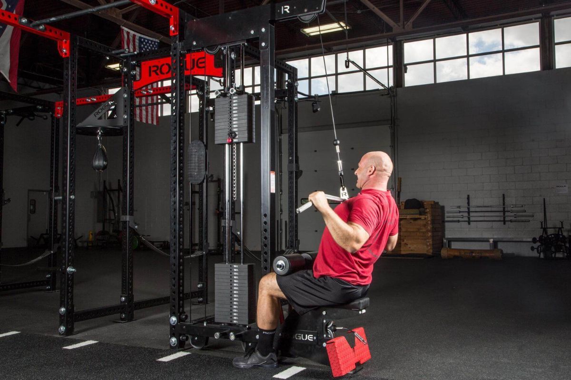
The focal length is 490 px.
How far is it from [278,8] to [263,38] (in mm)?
212

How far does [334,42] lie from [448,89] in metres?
2.99

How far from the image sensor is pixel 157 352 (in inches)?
133

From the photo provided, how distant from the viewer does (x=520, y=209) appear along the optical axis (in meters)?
10.6

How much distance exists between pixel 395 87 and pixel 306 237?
4381mm

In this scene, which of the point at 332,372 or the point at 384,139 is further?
the point at 384,139

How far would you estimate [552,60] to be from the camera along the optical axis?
414 inches

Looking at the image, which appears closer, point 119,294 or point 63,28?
point 119,294

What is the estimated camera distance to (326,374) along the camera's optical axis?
2941 millimetres

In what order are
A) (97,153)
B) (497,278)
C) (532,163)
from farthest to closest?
(532,163), (497,278), (97,153)

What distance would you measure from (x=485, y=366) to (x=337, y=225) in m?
1.50

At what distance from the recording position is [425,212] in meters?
10.7

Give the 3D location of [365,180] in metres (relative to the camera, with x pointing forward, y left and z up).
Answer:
(2.79, -0.46, 0.06)

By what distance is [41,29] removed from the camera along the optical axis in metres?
4.08

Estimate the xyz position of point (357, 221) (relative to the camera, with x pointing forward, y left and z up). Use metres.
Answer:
(2.53, -0.37, -0.16)

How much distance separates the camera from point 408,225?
10898mm

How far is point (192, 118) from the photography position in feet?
47.2

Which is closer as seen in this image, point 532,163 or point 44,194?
point 532,163

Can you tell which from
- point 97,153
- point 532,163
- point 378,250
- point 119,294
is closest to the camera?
point 378,250

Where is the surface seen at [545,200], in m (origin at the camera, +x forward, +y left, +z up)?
(10.38, -5.54, -0.23)

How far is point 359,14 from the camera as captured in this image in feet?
37.4

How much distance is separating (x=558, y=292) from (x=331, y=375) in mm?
4263

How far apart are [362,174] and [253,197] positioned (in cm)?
1043
